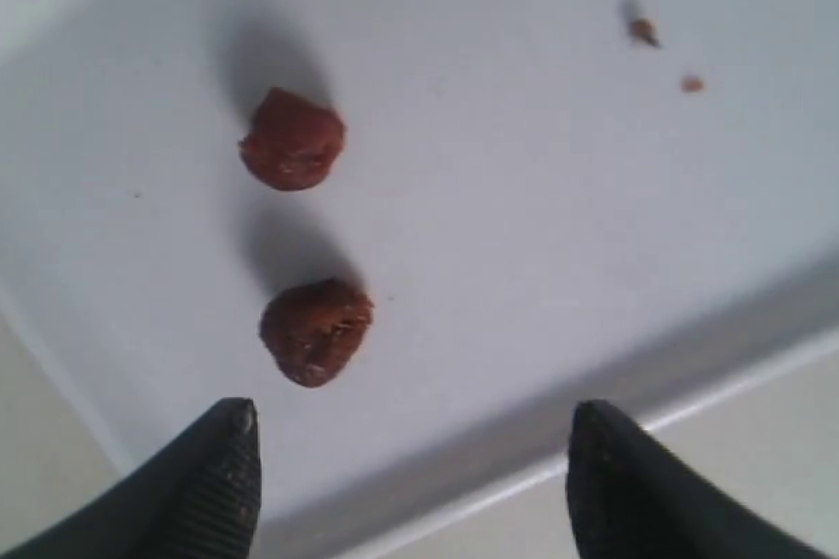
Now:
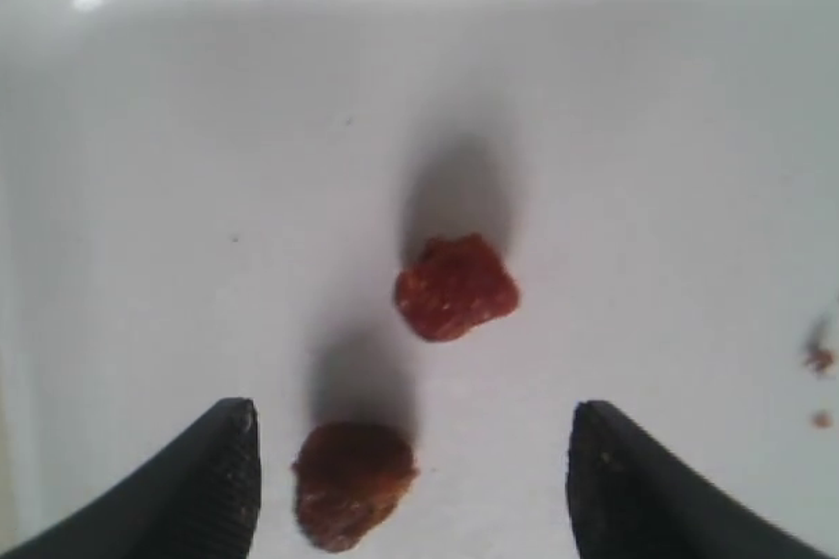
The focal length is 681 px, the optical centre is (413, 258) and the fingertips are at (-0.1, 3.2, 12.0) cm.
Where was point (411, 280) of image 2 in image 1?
[249, 150]
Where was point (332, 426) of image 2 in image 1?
[281, 297]
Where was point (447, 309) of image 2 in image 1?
[289, 157]
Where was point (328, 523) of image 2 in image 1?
[305, 363]
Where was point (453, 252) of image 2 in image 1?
[272, 112]
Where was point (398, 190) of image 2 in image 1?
[220, 92]
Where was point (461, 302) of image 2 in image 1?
[300, 147]
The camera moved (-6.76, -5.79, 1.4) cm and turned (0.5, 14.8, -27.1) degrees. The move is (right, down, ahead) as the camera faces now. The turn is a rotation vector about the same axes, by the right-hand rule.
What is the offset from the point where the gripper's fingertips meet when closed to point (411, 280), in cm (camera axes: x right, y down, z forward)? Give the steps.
Same point in image 1: (249, 150)
Lens distortion: small
Without the rotation = (249, 150) rotated by (-0.5, -14.8, 27.1) degrees = (129, 35)
Parallax in x = 129 - 411 = -282 px
Pixels from centre = 129 - 413 = -284 px
Depth = (focal length × move right - pixels from centre × move ahead) / parallax = (681 × (-6.76) - (-284) × 1.4) / (-282) = (-4603.56 - (-397.6)) / (-282) = -4205.96 / (-282) = 14.9 cm
Right of the camera = (x - centre x) × depth / focal length = (411 - 413) × 14.9 / 681 = 0.0 cm
Down from the camera = (y - centre y) × depth / focal length = (280 - 258) × 14.9 / 681 = 0.5 cm
From the fingertips = (right, down, depth) - fingertips = (0.0, 0.5, 14.9) - (-0.1, 3.2, 12.0) = (0.1, -2.7, 2.9) cm
Between the fingers? no
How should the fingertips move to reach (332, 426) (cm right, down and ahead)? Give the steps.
Same point in image 1: (281, 297)
Lens distortion: small
Without the rotation = (281, 297) rotated by (-0.5, -14.8, 27.1) degrees = (86, 193)
Parallax in x = 86 - 332 = -246 px
Pixels from centre = 86 - 413 = -327 px
Depth = (focal length × move right - pixels from centre × move ahead) / parallax = (681 × (-6.76) - (-327) × 1.4) / (-246) = (-4603.56 - (-457.8)) / (-246) = -4145.76 / (-246) = 16.9 cm
Right of the camera = (x - centre x) × depth / focal length = (332 - 413) × 16.9 / 681 = -2.0 cm
Down from the camera = (y - centre y) × depth / focal length = (426 - 258) × 16.9 / 681 = 4.2 cm
From the fingertips = (right, down, depth) - fingertips = (-2.0, 4.2, 16.9) - (-0.1, 3.2, 12.0) = (-1.9, 1.0, 4.9) cm
Between the fingers? no
